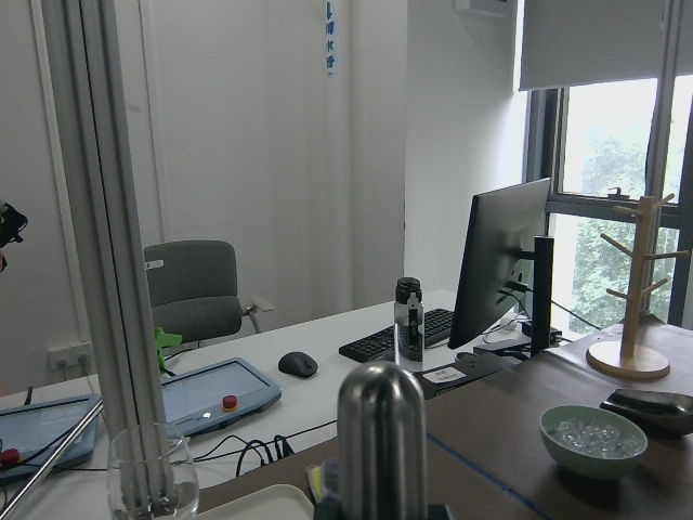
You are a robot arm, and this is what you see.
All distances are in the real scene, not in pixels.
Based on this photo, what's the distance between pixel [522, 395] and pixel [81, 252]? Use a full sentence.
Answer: The real-world distance between pixel [522, 395] and pixel [81, 252] is approximately 74 cm.
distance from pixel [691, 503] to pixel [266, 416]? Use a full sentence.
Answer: A string stretched from pixel [691, 503] to pixel [266, 416] would measure 71 cm.
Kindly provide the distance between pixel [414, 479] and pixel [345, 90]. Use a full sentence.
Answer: The 3D distance between pixel [414, 479] and pixel [345, 90] comes to 239 cm.
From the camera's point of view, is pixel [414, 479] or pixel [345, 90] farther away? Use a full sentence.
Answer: Comparing pixel [345, 90] with pixel [414, 479], the object at greater depth is pixel [345, 90].
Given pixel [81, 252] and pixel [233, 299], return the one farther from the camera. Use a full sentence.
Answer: Of pixel [81, 252] and pixel [233, 299], the one farther from the camera is pixel [233, 299].
